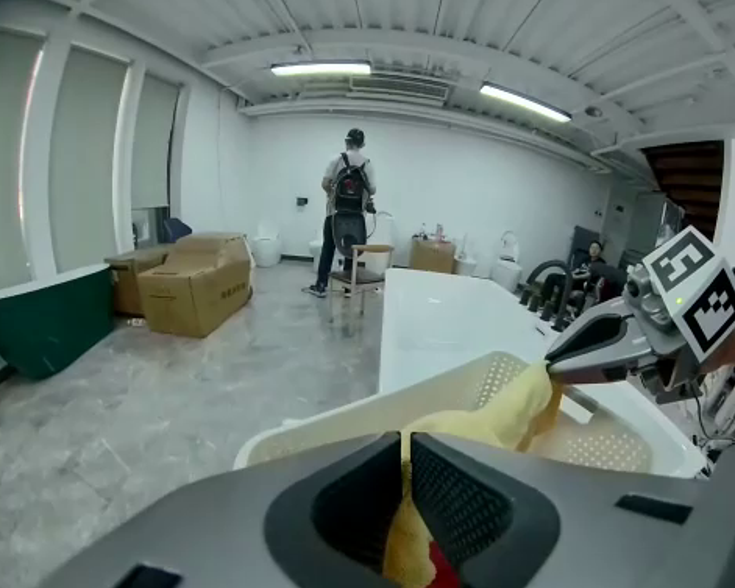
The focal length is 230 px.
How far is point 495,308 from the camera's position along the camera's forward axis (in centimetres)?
108.8

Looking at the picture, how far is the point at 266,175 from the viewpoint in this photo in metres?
4.049

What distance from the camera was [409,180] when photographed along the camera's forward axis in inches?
148.76

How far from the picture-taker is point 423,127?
3467 millimetres

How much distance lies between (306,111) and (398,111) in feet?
5.202

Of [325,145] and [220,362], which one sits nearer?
[220,362]

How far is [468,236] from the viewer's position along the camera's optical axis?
3.946 metres

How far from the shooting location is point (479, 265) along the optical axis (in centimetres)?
408.6

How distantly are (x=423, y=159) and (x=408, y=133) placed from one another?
1.715 ft

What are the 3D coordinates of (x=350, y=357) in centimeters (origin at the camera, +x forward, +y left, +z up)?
(158.2, 12.4, -43.6)

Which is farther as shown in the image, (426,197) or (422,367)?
(426,197)

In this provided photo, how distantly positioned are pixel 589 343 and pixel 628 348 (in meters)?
0.057

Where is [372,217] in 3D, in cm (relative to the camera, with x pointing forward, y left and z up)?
(385.5, -5.8, 126.8)

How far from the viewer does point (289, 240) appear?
4.408 metres

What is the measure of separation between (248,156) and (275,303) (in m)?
3.311

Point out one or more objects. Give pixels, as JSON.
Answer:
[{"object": "yellow towel", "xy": [492, 418]}]

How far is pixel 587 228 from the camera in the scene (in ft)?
11.440
